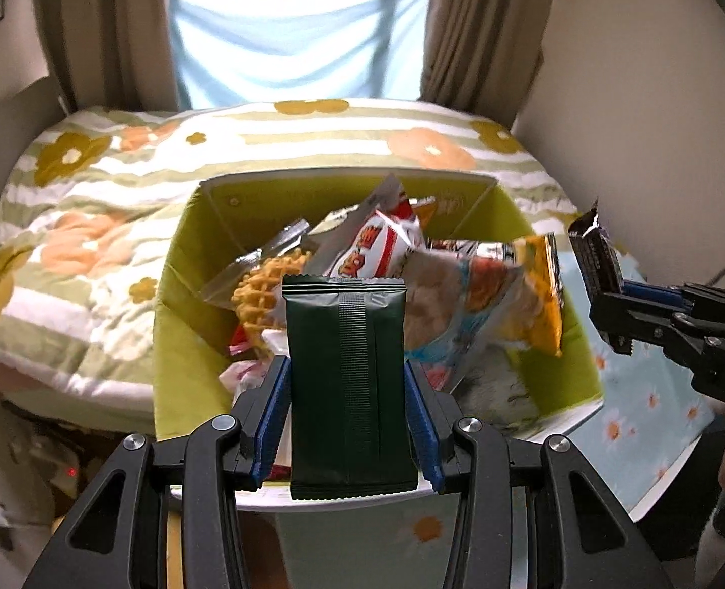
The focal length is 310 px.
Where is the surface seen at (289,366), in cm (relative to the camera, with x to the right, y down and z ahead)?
(-2.7, 2.8, 11.4)

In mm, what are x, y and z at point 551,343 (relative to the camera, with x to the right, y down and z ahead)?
(138, 36, 194)

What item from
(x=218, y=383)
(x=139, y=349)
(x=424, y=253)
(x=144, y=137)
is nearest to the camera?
(x=424, y=253)

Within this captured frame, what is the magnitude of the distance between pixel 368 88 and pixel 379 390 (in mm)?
1511

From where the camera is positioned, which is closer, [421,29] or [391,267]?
[391,267]

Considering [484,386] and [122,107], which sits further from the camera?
[122,107]

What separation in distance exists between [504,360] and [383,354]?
16.4cm

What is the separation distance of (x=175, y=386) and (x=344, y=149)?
82.1cm

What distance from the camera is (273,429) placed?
0.271 feet

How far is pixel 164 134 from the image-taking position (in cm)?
78.2

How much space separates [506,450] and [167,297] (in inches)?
8.31

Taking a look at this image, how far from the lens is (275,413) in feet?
0.289

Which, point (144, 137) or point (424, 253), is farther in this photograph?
point (144, 137)

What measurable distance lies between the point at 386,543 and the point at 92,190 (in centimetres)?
96.3

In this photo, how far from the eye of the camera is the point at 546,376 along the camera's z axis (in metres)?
0.242

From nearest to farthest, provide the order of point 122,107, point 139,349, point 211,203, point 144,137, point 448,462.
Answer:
point 448,462
point 211,203
point 139,349
point 144,137
point 122,107

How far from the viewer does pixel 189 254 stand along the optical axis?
8.70 inches

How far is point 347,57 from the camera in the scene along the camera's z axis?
1.082 m

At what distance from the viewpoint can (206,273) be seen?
0.815ft

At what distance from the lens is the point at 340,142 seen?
844 mm

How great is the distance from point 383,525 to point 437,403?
21.4 centimetres

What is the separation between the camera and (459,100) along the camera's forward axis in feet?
3.934

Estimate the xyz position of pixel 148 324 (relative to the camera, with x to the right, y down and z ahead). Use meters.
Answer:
(-0.378, 0.056, 0.453)
